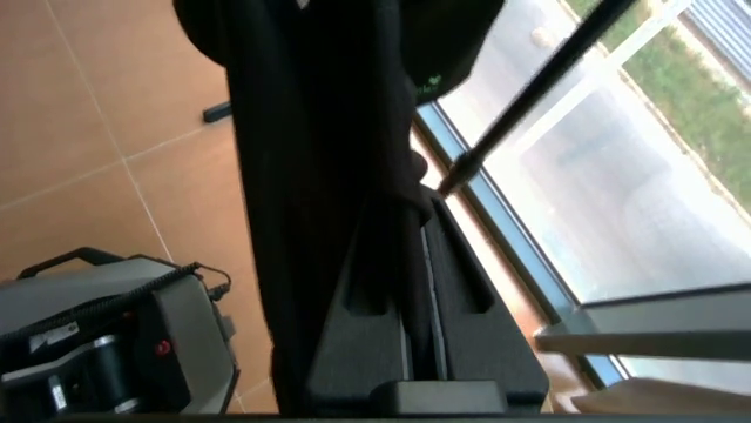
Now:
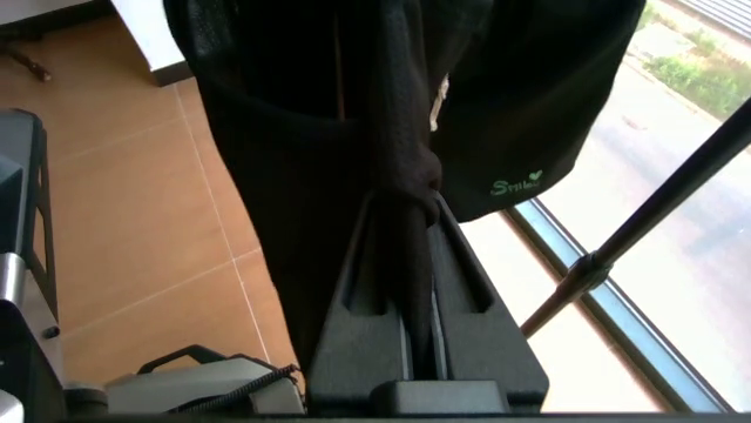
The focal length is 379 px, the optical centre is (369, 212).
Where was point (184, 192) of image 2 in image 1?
[50, 77]
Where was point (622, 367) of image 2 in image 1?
[496, 258]
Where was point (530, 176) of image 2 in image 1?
[430, 80]
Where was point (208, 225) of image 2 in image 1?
[87, 118]
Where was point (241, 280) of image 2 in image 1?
[134, 181]
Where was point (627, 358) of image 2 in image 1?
[500, 251]
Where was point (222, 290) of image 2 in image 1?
[112, 192]
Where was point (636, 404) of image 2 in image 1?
[502, 286]
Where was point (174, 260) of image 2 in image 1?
[47, 157]
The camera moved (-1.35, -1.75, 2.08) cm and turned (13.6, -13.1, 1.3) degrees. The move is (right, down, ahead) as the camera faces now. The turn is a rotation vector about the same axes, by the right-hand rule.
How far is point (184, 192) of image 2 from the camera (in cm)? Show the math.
Match in image 1: (50, 77)
Lens distortion: small
Without the rotation = (50, 77) rotated by (-13.6, 13.1, -1.3) degrees = (185, 189)
Disparity in y = 189 - 192 = -3 px, too small to triangulate
Estimated depth ≈ 145.3 cm
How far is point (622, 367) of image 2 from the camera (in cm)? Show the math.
Match in image 1: (496, 258)
Lens distortion: small
Without the rotation = (496, 258) rotated by (-13.6, 13.1, -1.3) degrees = (618, 361)
Disparity in y = 361 - 367 = -6 px, too small to triangulate
Estimated depth ≈ 108.8 cm
